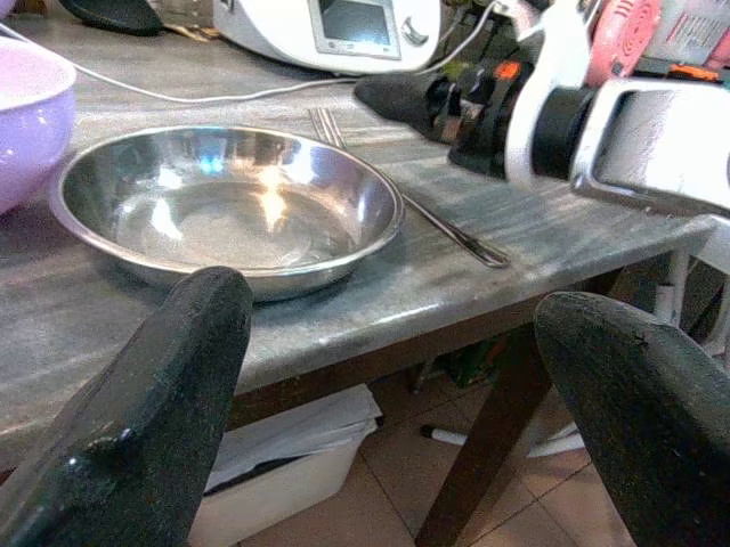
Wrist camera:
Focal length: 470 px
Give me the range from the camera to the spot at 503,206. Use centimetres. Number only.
31.3
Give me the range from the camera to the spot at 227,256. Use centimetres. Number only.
22.0
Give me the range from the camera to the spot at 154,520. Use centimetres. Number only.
6.2
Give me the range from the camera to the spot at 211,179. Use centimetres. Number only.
25.0
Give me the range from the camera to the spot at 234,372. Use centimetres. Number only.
9.0
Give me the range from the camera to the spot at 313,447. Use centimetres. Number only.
69.1
